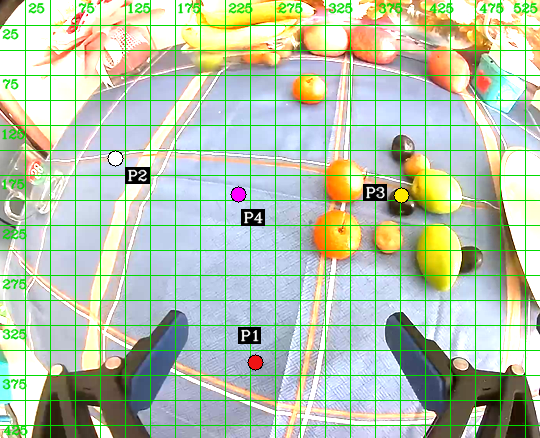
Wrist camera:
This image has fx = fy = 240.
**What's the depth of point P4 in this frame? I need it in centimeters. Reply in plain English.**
22 cm, roughly.

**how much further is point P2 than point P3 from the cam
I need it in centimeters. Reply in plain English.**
The gap is 10 cm.

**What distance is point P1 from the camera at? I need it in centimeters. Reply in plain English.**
I'd estimate 15 cm.

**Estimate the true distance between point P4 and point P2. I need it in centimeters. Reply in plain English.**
Roughly 21 cm in a straight line.

